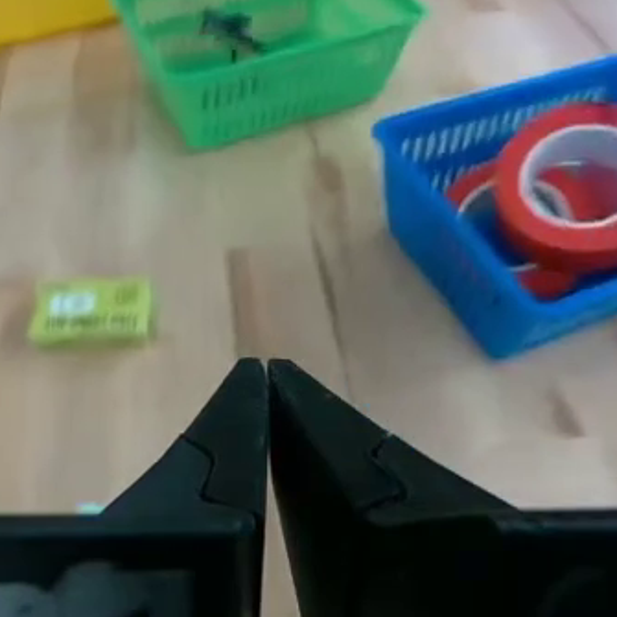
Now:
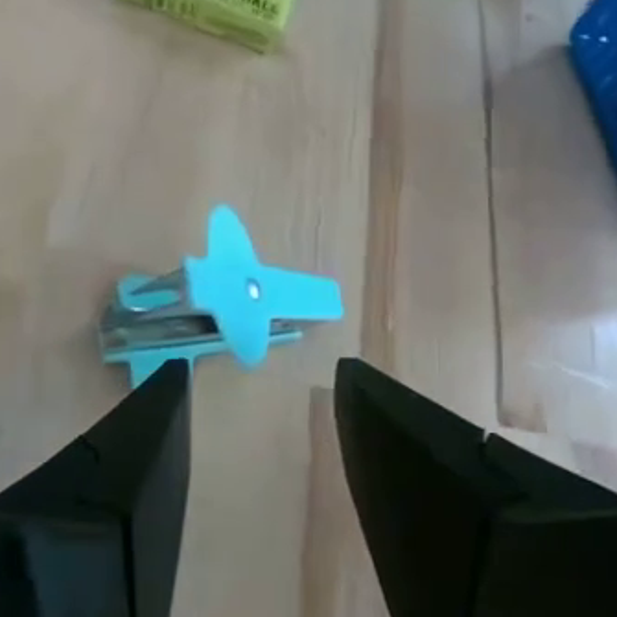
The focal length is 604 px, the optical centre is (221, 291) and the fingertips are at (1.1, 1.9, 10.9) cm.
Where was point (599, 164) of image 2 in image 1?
[442, 315]
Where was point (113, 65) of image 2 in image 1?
[42, 396]
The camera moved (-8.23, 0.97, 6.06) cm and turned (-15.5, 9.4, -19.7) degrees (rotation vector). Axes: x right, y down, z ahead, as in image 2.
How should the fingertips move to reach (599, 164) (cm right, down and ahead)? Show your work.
Match in image 1: (442, 315)
Lens distortion: small
Without the rotation = (442, 315) rotated by (15.5, -9.4, 19.7) degrees = (346, 210)
Disparity in x = 346 - 599 = -253 px
Pixels from centre = 346 - 221 = 125 px
Depth = (focal length * move right - pixels from centre * move ahead) / disparity = (604 * (-8.23) - 125 * 6.06) / (-253) = (-4970.92 - 757.5) / (-253) = -5728.42 / (-253) = 22.6 cm
Right of the camera ≈ 14.3 cm
Down from the camera ≈ -4.8 cm
From the fingertips = (right, down, depth) - fingertips = (14.3, -4.8, 22.6) - (1.1, 1.9, 10.9) = (13.2, -6.7, 11.7) cm
Between the fingers? no
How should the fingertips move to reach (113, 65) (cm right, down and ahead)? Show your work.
Match in image 1: (42, 396)
Lens distortion: small
Without the rotation = (42, 396) rotated by (15.5, -9.4, 19.7) degrees = (-70, 146)
Disparity in x = -70 - 113 = -183 px
Pixels from centre = -70 - 221 = -291 px
Depth = (focal length * move right - pixels from centre * move ahead) / disparity = (604 * (-8.23) - (-291) * 6.06) / (-183) = (-4970.92 - (-1763.46)) / (-183) = -3207.46 / (-183) = 17.5 cm
Right of the camera = (x - centre x) * depth / focal length = (113 - 221) * 17.5 / 604 = -3.1 cm
Down from the camera = (y - centre y) * depth / focal length = (65 - 291) * 17.5 / 604 = -6.5 cm
From the fingertips = (right, down, depth) - fingertips = (-3.1, -6.5, 17.5) - (1.1, 1.9, 10.9) = (-4.2, -8.4, 6.6) cm
Between the fingers? no
